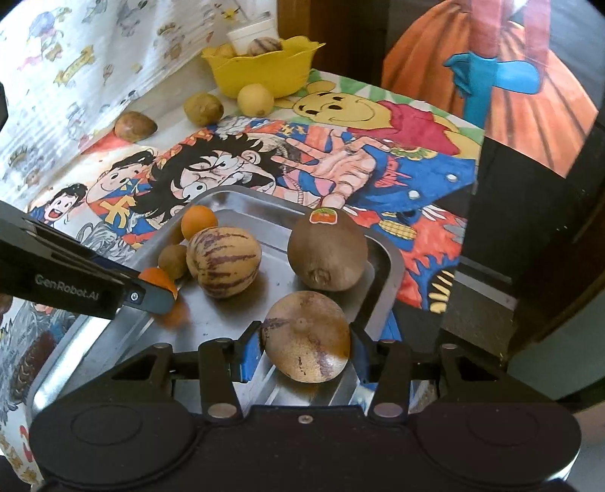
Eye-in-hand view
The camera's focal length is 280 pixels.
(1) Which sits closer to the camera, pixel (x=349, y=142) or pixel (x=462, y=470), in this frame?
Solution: pixel (x=462, y=470)
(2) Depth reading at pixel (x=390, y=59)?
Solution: approx. 22.9 in
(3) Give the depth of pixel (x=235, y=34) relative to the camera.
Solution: approx. 13.2 in
